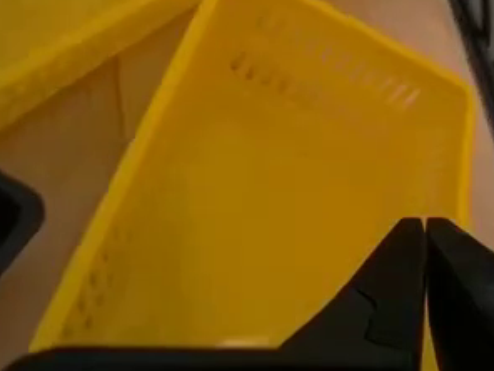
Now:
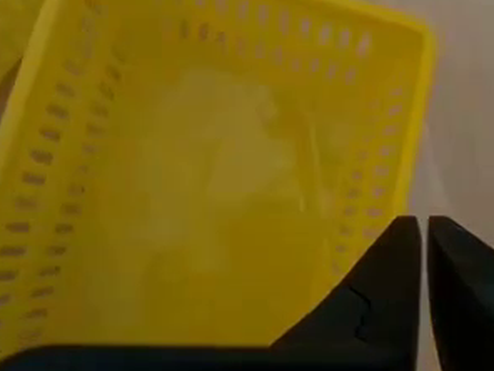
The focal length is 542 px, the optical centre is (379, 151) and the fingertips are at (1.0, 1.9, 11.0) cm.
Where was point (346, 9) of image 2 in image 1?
[413, 62]
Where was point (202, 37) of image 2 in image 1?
[275, 81]
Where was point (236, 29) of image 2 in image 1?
[310, 73]
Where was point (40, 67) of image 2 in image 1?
[184, 74]
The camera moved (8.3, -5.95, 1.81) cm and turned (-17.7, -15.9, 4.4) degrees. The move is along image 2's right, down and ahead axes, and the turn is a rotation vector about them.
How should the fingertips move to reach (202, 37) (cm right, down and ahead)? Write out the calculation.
In image 1: (275, 81)
Lens distortion: small
Corrected for the turn = (275, 81) rotated by (17.7, 15.9, -4.4) degrees = (413, -97)
Disparity in x = 413 − 202 = 211 px
Pixels from centre = 413 − 379 = 34 px
Depth = (focal length × move right − pixels from centre × move ahead) / disparity = (542 × 8.3 − 34 × 1.81) / 211 = (4498.6 − 61.54) / 211 = 4437.06 / 211 = 21.0 cm
Right of the camera = (x − centre x) × depth / focal length = (202 − 379) × 21.0 / 542 = -6.9 cm
Down from the camera = (y − centre y) × depth / focal length = (37 − 151) × 21.0 / 542 = -4.4 cm
From the fingertips = (right, down, depth) − fingertips = (-6.9, -4.4, 21.0) − (1.0, 1.9, 11.0) = (-7.9, -6.3, 10.0) cm
Would the fingertips close on that exact spot? no
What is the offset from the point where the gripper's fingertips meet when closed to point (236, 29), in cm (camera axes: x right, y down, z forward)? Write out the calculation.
In image 1: (310, 73)
Lens distortion: small
Corrected for the turn = (310, 73) rotated by (17.7, 15.9, -4.4) degrees = (450, -113)
Disparity in x = 450 − 236 = 214 px
Pixels from centre = 450 − 379 = 71 px
Depth = (focal length × move right − pixels from centre × move ahead) / disparity = (542 × 8.3 − 71 × 1.81) / 214 = (4498.6 − 128.51) / 214 = 4370.09 / 214 = 20.4 cm
Right of the camera = (x − centre x) × depth / focal length = (236 − 379) × 20.4 / 542 = -5.4 cm
Down from the camera = (y − centre y) × depth / focal length = (29 − 151) × 20.4 / 542 = -4.6 cm
From the fingertips = (right, down, depth) − fingertips = (-5.4, -4.6, 20.4) − (1.0, 1.9, 11.0) = (-6.4, -6.5, 9.4) cm
Would the fingertips close on that exact spot? no
